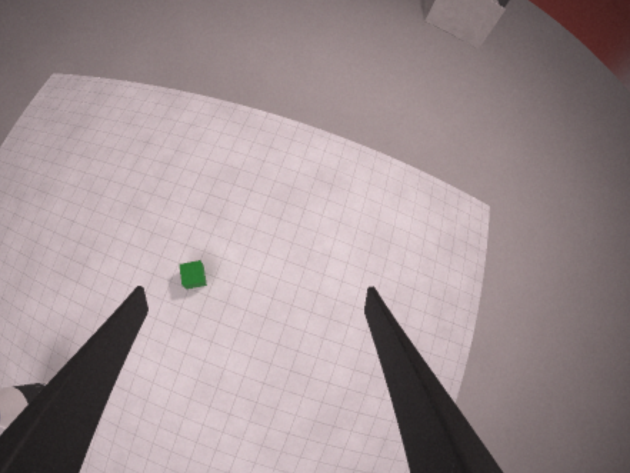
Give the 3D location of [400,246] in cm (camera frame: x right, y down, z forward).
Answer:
(13.0, 1.3, 47.6)

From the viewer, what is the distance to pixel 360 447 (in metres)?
0.371

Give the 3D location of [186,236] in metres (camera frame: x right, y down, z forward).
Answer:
(-0.177, -0.002, 0.418)

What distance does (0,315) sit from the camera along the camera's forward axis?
1.035ft

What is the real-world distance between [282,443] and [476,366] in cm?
101.7

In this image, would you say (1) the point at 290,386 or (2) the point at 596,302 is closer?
(1) the point at 290,386

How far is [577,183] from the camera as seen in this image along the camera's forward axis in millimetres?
1594

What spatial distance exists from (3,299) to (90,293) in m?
0.179

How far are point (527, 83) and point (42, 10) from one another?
11.657 ft

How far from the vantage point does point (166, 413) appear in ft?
1.106

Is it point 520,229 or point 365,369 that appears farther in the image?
point 520,229

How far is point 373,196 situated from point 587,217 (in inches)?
76.12

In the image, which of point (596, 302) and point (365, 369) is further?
point (596, 302)

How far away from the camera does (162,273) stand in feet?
1.297

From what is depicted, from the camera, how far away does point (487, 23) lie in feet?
5.192

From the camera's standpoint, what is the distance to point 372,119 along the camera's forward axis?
1.338m

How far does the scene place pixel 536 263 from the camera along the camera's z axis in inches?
51.04
